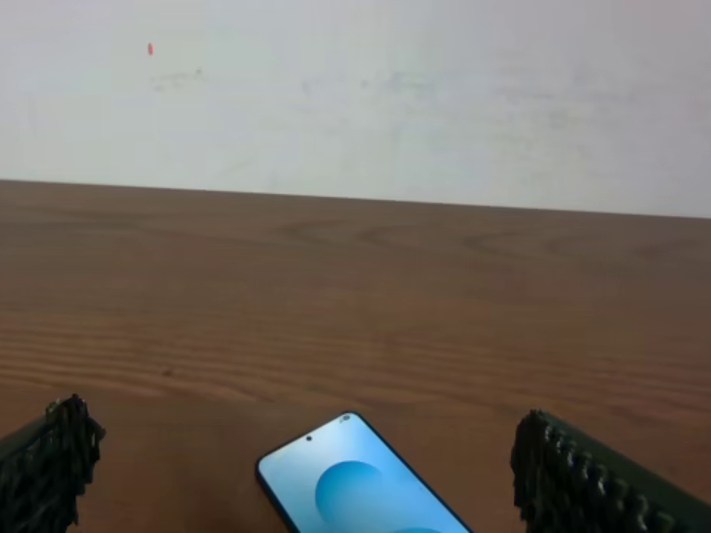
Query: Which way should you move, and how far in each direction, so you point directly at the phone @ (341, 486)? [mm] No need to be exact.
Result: Right: 20 mm, down: 147 mm
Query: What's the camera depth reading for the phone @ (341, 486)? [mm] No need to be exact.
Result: Roughly 257 mm
